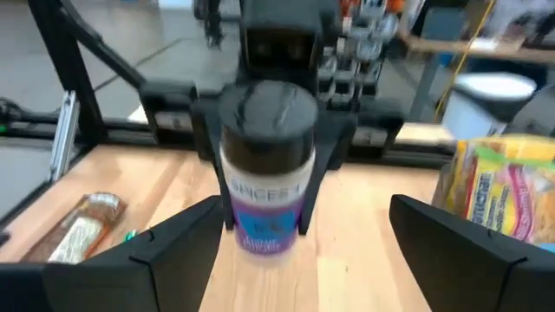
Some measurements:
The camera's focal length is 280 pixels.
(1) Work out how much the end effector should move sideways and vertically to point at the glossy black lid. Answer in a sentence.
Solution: The move is 1 cm to the left and 3 cm up.
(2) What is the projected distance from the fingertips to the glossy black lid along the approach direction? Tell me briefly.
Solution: Looks like 3 cm.
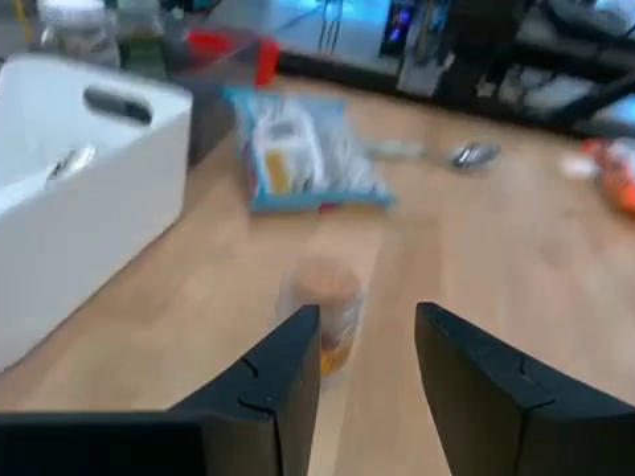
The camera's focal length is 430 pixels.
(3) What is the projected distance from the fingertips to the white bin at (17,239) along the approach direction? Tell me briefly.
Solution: Looks like 7 cm.
